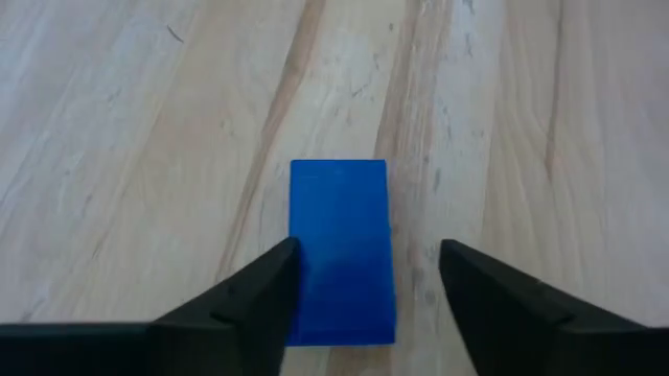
Query: Which has the lower depth value, the pale wood-grain worktop @ x=127, y=125 or the blue block @ x=342, y=251? Return JSON.
Result: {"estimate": "blue block"}
Query: What's farther from the viewpoint: the spot at x=640, y=306 or the spot at x=638, y=77? Return JSON.
Result: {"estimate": "spot at x=638, y=77"}
Query: Distance of the spot at x=411, y=125 from camera < 20 centimetres? Return JSON.
Result: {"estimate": true}
Query: The spot at x=375, y=301 closer than the spot at x=389, y=29? Return JSON.
Result: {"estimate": true}
Query: Report the depth value at the spot at x=208, y=122. [centimetres] A rough figure will do. Return JSON.
Result: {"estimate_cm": 13}
